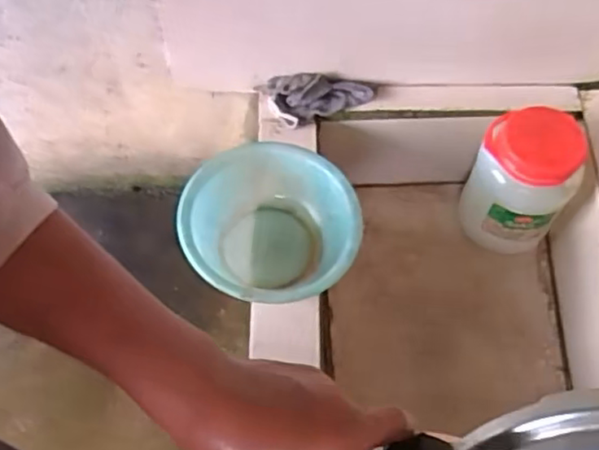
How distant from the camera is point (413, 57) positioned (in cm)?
115.5

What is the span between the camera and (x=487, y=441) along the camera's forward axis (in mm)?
368

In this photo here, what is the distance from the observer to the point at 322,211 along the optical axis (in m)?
1.002

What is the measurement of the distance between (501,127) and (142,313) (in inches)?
34.41

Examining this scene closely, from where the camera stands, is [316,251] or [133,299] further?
[316,251]

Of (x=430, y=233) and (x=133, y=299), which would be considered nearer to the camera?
(x=133, y=299)

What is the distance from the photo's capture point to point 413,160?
1277mm

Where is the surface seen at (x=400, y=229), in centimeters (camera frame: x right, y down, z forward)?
(20.1, 0.8, 127.7)

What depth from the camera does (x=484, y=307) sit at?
3.994ft

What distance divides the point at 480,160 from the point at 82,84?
0.731 m

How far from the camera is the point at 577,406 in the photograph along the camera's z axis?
13.97 inches

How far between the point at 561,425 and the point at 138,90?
1.024 meters

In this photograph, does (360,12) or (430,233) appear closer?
(360,12)

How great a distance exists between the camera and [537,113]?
106.9cm

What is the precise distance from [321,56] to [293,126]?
14.5 centimetres

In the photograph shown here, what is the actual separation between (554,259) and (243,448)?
40.24 inches

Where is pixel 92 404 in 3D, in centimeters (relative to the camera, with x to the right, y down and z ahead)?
(-40.9, 35.5, 126.8)

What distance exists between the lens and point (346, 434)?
1.149 ft

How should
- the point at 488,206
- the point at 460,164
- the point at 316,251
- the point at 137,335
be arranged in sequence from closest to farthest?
1. the point at 137,335
2. the point at 316,251
3. the point at 488,206
4. the point at 460,164

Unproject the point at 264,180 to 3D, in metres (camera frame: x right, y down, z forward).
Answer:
(-0.054, -0.070, 1.014)

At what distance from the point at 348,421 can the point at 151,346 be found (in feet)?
0.378

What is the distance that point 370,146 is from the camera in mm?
1264

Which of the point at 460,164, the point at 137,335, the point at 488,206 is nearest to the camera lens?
the point at 137,335
